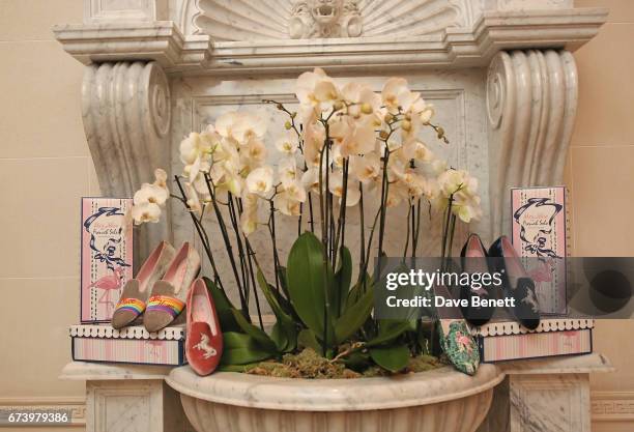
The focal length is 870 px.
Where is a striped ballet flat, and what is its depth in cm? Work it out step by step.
Position in the image: (142, 286)
Edge pixels: (114, 327), (169, 243)
Span in pixels = √((169 - 114)² + (327 - 243)²) = 100 px
True span ≈ 26.5 cm
Depth = focal length · true span / span in pixels = 870 · 26.5 / 100 = 230.6 cm
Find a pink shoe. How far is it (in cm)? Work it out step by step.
Position in the image: (202, 330)
Edge pixels: (199, 279), (205, 374)
Span in pixels = √((205 - 199)² + (374 - 279)²) = 95 px
True span ≈ 23.3 cm
Depth = focal length · true span / span in pixels = 870 · 23.3 / 95 = 213.4 cm
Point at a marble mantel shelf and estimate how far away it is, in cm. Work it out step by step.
Position in the image: (332, 50)
Edge pixels: (66, 50), (597, 29)
Span in pixels = √((597 - 66)² + (50 - 29)²) = 531 px
True span ≈ 150.4 cm
Depth = focal length · true span / span in pixels = 870 · 150.4 / 531 = 246.4 cm
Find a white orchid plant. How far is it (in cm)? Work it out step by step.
Position in the image: (320, 196)
Edge pixels: (224, 367), (398, 78)
Span in pixels = √((398 - 224)² + (367 - 78)²) = 337 px
True span ≈ 83.2 cm
Depth = focal length · true span / span in pixels = 870 · 83.2 / 337 = 214.8 cm
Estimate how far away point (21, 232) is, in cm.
275.2
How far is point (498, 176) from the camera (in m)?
2.469
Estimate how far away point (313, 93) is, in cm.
197.3
